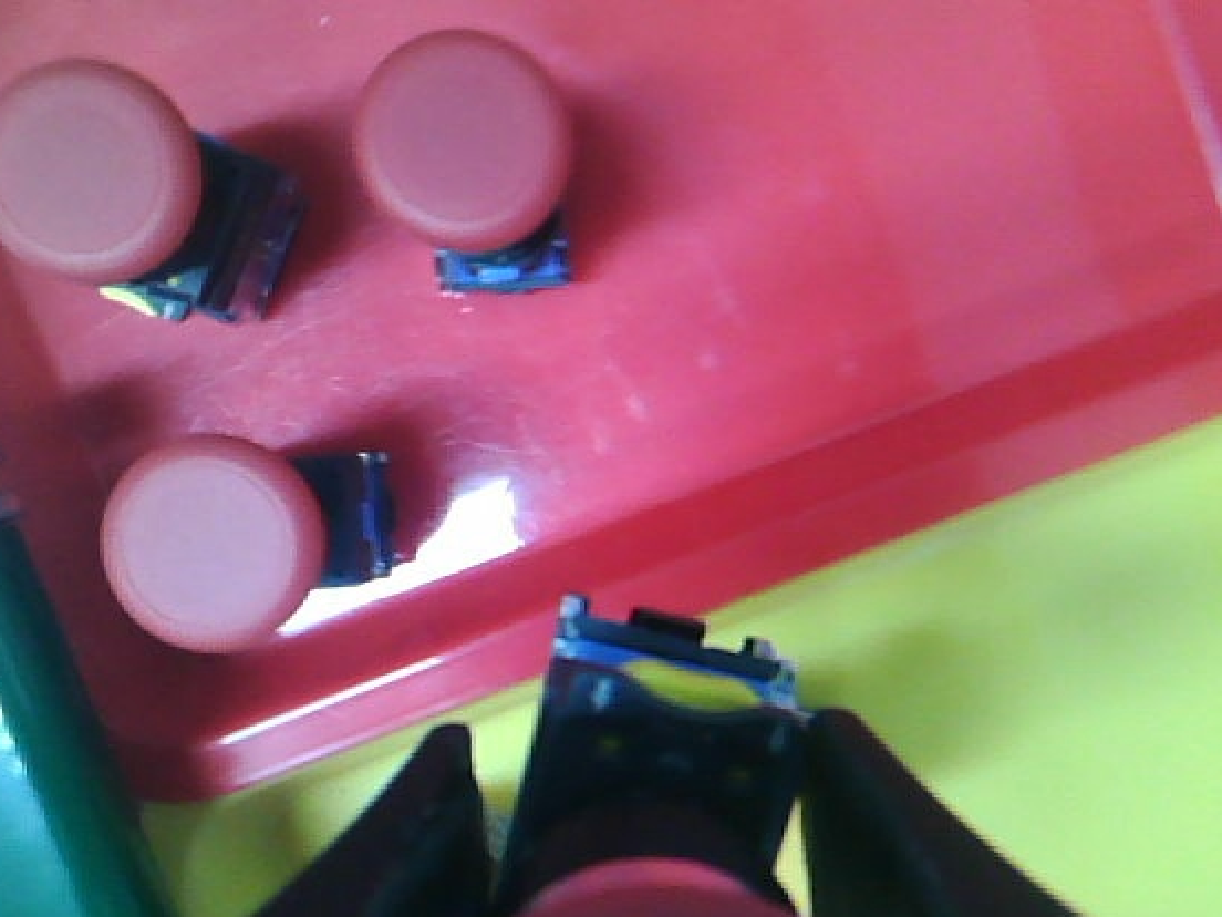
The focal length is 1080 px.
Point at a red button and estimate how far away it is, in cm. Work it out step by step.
Location: (459, 127)
Edges: (375, 71), (554, 205)
Apparent size = sqrt((554 - 375)^2 + (205 - 71)^2) = 224 px
Physical size: about 3.9 cm
Depth = focal length * physical size / apparent size = 1080 * 3.9 / 224 = 18.8 cm
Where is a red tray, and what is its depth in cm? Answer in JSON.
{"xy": [917, 255], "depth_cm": 27.2}
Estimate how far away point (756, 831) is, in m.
0.110
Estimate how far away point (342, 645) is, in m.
0.260
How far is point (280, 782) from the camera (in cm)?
26.8
